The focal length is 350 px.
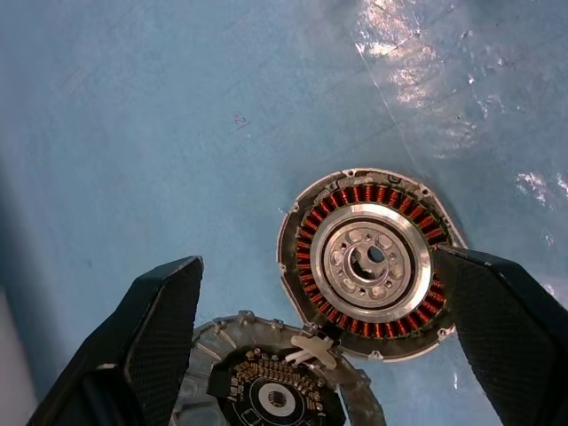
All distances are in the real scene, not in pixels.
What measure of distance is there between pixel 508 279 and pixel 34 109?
44.2 centimetres

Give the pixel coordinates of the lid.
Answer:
[271,390]

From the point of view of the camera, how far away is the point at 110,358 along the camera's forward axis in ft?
0.197

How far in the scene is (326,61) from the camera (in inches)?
7.82

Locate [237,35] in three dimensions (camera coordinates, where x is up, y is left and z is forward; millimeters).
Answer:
(120, 33, 222)

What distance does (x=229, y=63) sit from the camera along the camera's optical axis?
22.9 cm

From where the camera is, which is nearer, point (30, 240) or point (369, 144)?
point (369, 144)

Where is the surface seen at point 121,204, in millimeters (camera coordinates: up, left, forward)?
(14, 152, 313)

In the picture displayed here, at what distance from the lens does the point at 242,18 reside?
0.219m

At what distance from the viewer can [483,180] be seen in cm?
17.1

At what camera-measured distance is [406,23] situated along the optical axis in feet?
0.576

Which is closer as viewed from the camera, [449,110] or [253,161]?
[449,110]

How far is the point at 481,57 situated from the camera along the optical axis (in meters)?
0.163

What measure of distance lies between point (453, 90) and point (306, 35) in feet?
0.292

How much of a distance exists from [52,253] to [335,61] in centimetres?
36.6

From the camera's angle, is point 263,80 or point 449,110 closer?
point 449,110

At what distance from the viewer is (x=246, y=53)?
221 mm

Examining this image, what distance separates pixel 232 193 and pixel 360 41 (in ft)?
0.413
